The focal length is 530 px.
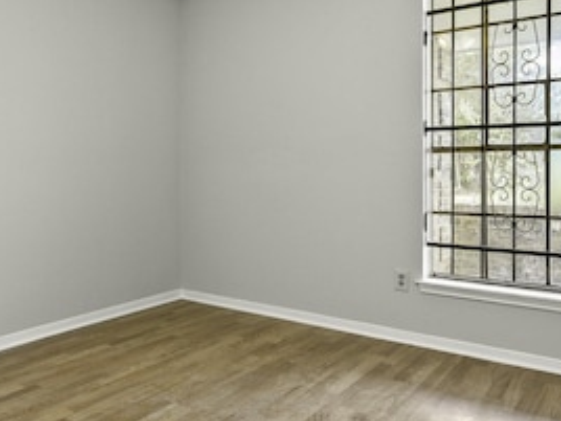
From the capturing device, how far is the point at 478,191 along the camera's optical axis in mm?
3637

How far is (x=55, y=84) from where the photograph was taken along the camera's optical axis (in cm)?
347

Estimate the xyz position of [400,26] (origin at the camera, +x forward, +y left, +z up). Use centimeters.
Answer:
(364, -75, 123)

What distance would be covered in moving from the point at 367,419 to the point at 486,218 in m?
1.63

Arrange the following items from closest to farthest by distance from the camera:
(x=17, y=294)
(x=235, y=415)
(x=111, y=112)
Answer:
(x=235, y=415), (x=17, y=294), (x=111, y=112)

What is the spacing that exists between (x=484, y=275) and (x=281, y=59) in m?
2.04

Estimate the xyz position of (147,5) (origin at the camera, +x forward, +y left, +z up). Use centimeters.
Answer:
(423, 113, 172)

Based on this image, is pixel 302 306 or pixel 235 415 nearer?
pixel 235 415

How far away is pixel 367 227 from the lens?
3.86 meters

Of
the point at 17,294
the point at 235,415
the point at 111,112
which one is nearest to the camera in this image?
the point at 235,415

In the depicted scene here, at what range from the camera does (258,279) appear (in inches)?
170

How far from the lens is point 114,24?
154 inches

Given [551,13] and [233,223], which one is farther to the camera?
[233,223]

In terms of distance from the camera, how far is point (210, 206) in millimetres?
4531

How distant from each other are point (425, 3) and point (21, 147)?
281 centimetres

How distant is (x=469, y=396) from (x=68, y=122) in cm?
296

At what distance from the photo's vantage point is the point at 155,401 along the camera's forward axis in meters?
2.62

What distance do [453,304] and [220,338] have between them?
1.48 m

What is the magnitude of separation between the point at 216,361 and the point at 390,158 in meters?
1.74

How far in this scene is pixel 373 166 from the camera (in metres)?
3.80

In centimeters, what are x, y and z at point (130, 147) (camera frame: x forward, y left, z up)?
(415, 124, 51)

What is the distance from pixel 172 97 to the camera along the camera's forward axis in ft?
14.9
